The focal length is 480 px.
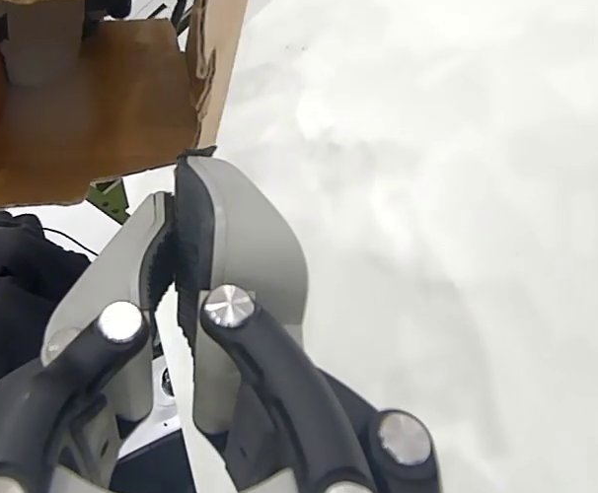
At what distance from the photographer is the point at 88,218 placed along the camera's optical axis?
5.404 feet

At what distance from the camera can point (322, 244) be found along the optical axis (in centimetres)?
37.0

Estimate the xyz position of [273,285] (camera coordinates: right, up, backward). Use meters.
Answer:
(-0.006, -0.008, -0.095)

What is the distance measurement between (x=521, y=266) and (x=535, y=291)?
0.052 ft

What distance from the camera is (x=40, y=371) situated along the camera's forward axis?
7.0 cm

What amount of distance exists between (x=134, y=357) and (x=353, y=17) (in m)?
0.458

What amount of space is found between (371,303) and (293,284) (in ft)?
0.794

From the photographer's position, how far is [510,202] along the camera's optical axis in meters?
0.316

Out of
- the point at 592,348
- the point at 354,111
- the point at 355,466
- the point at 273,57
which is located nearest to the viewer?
the point at 355,466

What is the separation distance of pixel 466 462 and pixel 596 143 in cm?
19.6

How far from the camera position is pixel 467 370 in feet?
0.948

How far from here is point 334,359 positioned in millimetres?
329

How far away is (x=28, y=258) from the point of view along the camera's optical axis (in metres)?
0.777

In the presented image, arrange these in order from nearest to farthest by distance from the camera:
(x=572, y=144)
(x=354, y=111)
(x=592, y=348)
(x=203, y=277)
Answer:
(x=203, y=277), (x=592, y=348), (x=572, y=144), (x=354, y=111)

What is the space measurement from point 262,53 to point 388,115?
196 mm

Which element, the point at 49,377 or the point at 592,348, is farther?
the point at 592,348

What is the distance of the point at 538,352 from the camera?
0.908 feet

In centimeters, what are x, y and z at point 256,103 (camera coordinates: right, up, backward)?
(-4.8, 14.8, -47.9)

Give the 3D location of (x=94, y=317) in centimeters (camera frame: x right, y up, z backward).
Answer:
(-3.8, -1.4, -8.3)

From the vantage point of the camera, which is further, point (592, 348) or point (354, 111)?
point (354, 111)

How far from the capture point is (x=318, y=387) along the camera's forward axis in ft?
0.250

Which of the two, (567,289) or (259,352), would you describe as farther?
(567,289)

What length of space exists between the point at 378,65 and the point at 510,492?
0.318 meters
